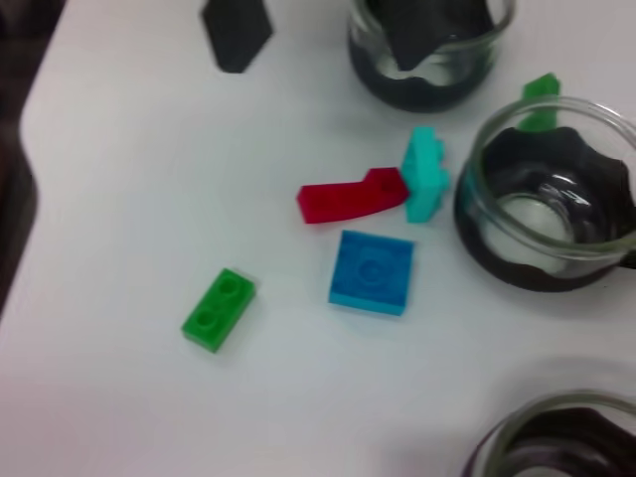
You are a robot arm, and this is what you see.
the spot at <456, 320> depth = 26 cm.
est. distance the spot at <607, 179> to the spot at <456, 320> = 9 cm.
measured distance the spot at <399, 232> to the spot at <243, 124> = 10 cm.
